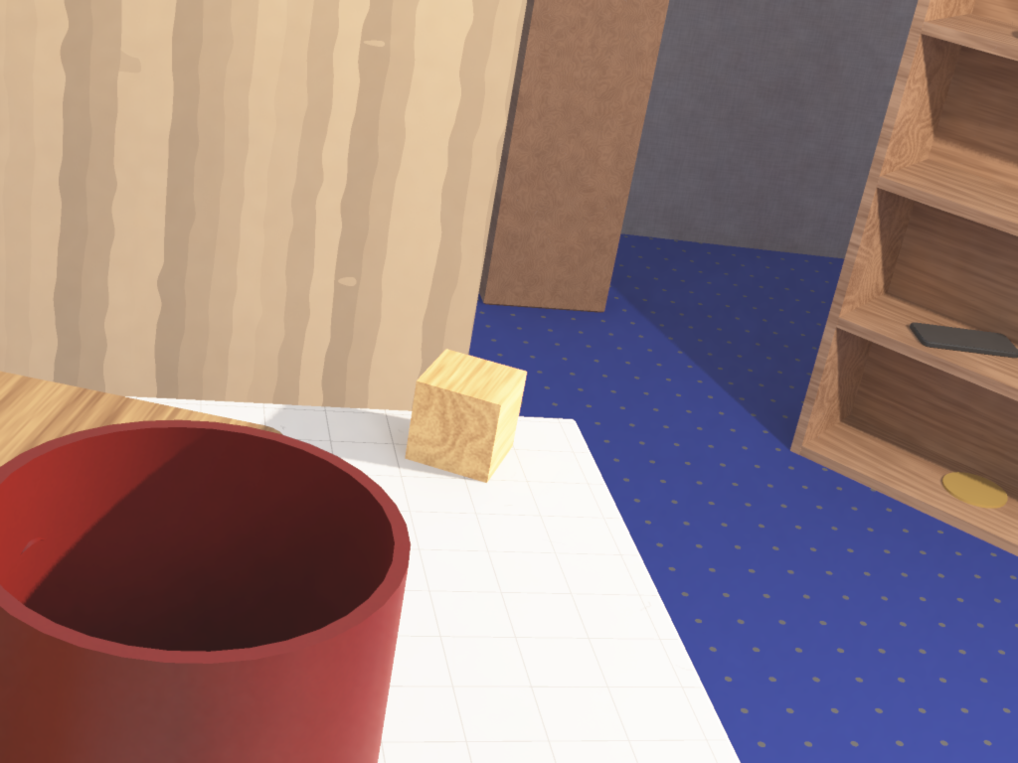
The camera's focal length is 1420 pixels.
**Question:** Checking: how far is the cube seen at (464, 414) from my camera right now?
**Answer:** 50.6 centimeters

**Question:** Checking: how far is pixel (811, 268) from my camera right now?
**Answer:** 280.2 centimeters

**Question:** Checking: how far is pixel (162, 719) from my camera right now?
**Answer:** 22.4 centimeters

